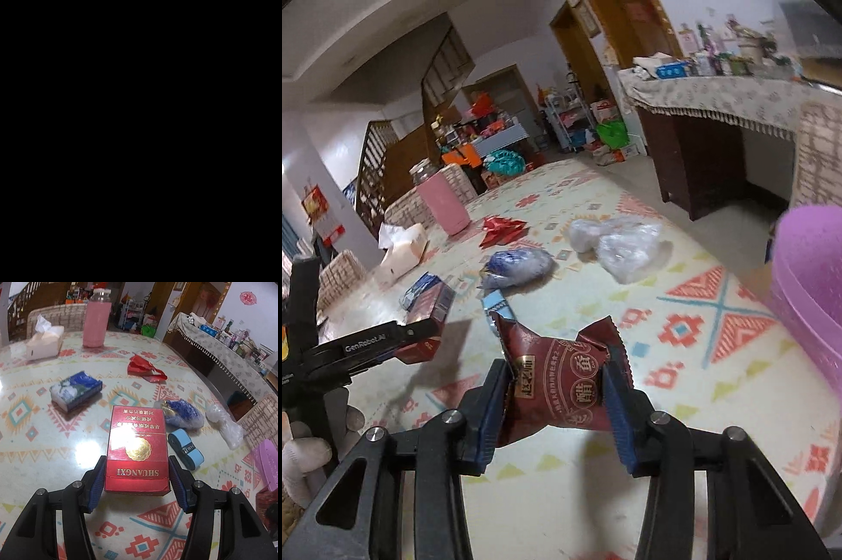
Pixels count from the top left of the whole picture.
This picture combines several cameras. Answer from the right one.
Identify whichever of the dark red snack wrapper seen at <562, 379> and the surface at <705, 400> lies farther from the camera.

the surface at <705, 400>

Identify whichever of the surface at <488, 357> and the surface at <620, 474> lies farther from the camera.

the surface at <488, 357>

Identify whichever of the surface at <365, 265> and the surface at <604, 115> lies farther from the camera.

the surface at <604, 115>

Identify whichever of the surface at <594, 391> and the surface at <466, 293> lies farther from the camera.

the surface at <466, 293>

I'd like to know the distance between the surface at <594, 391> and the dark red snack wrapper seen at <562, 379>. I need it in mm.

about 15 mm

